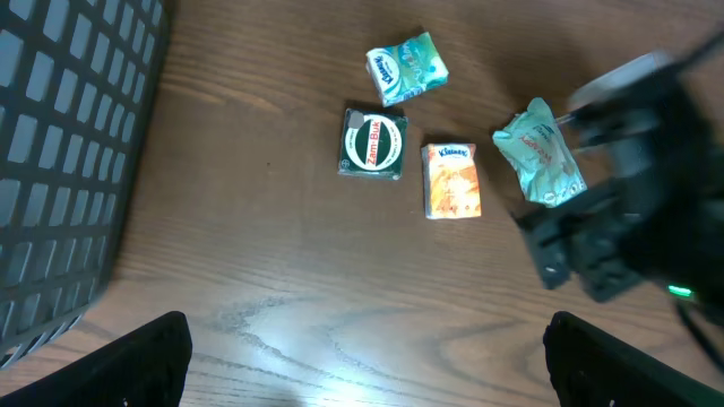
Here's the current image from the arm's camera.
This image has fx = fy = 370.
further back: the spot at [540, 314] or the spot at [29, 206] = The spot at [540, 314].
Euclidean distance the spot at [606, 266] to the spot at [678, 28] = 38.8 centimetres.
lens-to-spot at [606, 266] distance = 22.3 centimetres.
the spot at [215, 111] camera depth = 37.2 centimetres.
the spot at [53, 122] ↔ the spot at [29, 206] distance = 5.2 centimetres.
the spot at [678, 28] rearward offset from the spot at [53, 122] = 20.7 centimetres.
